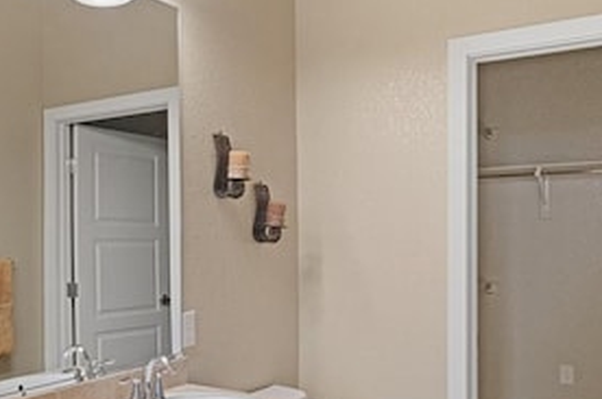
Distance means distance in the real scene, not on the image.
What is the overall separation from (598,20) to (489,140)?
7.69ft

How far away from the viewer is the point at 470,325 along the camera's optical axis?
9.39 ft

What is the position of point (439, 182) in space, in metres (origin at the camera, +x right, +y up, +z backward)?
(0.52, 0.06, -2.92)

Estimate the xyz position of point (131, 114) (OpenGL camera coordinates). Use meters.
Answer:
(-0.55, 0.28, -2.27)

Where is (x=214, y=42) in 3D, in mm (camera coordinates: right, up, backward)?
(-330, 584, -2668)

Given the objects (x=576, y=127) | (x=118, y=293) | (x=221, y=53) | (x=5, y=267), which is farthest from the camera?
(x=576, y=127)

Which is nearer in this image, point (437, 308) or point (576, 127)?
point (437, 308)

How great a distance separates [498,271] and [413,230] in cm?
226

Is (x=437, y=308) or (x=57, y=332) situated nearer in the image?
(x=57, y=332)

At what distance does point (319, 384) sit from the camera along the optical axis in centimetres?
312

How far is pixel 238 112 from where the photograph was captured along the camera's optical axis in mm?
2796

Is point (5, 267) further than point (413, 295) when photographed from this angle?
No

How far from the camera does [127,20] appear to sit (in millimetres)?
2256

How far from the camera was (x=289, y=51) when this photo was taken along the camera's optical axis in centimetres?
317

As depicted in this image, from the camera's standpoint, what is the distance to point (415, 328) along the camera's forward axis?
9.66 feet

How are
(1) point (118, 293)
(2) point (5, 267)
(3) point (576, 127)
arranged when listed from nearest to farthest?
(2) point (5, 267)
(1) point (118, 293)
(3) point (576, 127)

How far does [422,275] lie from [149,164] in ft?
4.01

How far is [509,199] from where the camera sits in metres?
5.02

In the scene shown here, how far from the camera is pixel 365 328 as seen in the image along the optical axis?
304cm

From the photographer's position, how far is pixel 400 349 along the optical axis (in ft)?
9.76

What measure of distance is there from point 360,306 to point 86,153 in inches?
57.0

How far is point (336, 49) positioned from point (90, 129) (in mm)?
1380

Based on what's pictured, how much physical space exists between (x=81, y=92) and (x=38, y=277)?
570 millimetres
